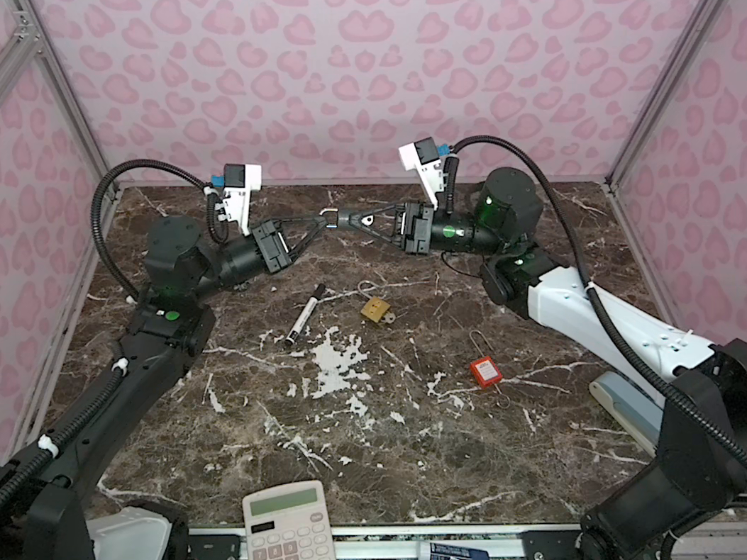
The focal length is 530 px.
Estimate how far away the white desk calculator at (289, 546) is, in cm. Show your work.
Endpoints: (247, 552), (331, 539)
True size ≈ 11.8 cm
Size in the image = √((331 - 247)² + (552 - 539)²) = 85 px
Distance = focal length × true size / size in the image = 530 × 11.8 / 85 = 73.6 cm
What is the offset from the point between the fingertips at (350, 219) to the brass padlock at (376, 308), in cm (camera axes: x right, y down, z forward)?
5.8, 16.4, 30.4
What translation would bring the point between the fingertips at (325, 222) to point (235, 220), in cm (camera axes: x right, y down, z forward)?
-11.3, -0.2, -3.1
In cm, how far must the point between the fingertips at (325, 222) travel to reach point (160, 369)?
27.4
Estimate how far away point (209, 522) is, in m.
0.79
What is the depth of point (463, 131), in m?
1.17
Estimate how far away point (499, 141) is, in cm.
71.5
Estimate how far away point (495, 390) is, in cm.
89.3
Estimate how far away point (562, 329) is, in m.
0.59
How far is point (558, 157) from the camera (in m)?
1.22
